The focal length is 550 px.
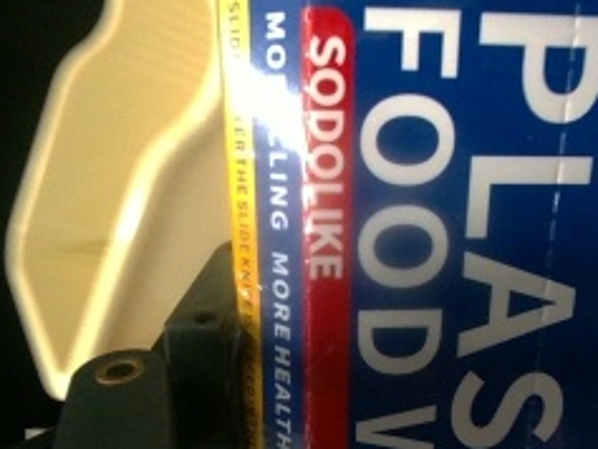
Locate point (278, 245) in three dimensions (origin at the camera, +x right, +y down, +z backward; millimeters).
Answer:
(-2, 3, -69)

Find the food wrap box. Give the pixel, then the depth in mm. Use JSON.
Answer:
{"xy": [447, 250], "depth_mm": 66}

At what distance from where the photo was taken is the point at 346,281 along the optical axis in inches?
2.68

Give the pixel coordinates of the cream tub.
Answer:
[124,185]

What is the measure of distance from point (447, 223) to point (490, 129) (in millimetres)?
12

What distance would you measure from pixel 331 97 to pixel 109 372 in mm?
45

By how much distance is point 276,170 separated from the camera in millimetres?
66

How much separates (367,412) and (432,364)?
0.01m

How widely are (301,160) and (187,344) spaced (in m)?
0.03

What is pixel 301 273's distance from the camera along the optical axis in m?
0.07

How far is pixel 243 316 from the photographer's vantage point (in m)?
0.07

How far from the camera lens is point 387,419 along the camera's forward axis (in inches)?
2.82

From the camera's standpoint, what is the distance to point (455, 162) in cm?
6.4

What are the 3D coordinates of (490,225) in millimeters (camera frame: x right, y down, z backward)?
(24, 0, -65)

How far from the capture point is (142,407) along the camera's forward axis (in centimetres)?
6.3

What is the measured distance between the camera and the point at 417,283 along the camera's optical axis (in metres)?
0.07
